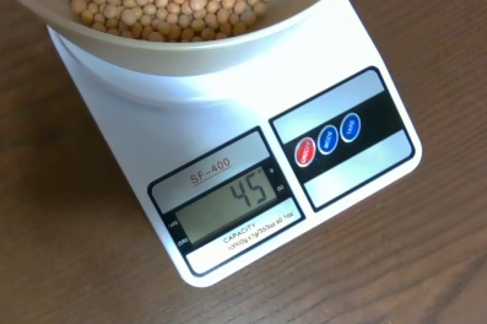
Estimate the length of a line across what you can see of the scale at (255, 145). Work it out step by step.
Actual size ≈ 15.3 cm
Edge pixels: (119, 163), (365, 29)
Size in the image = sqrt((365 - 119)^2 + (163 - 29)^2) = 280 px
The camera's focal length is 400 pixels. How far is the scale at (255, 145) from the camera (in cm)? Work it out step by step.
Depth = focal length * actual size / size in the image = 400 * 15.3 / 280 = 21.9 cm
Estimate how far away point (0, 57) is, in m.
0.213
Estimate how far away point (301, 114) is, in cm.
21.5
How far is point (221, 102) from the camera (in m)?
0.212
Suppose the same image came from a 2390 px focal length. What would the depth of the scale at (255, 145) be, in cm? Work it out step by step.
Depth = focal length * actual size / size in the image = 2390 * 15.3 / 280 = 130.6 cm
